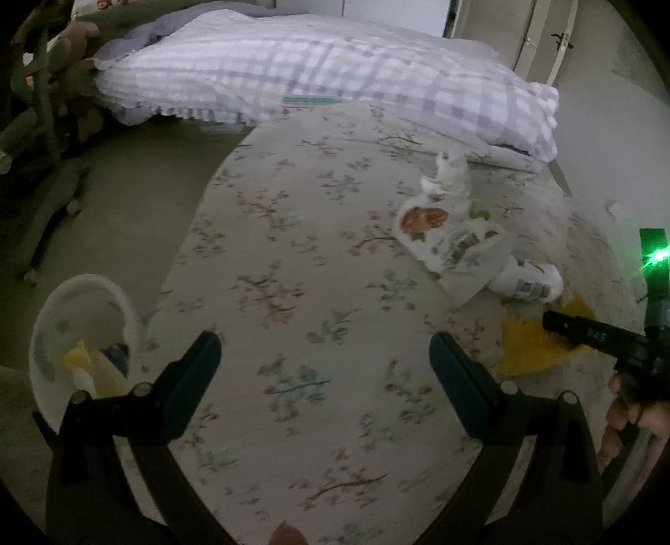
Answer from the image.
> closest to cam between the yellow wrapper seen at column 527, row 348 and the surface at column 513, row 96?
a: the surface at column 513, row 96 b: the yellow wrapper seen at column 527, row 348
b: the yellow wrapper seen at column 527, row 348
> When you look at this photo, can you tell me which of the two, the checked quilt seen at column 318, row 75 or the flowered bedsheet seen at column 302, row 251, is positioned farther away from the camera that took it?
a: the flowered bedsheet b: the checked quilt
b: the checked quilt
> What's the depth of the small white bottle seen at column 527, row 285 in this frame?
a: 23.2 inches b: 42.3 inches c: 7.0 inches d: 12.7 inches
c: 7.0 inches
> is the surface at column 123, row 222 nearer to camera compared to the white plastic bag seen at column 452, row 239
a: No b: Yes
a: No
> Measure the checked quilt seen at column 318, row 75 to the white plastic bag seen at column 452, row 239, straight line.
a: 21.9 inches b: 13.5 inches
b: 13.5 inches
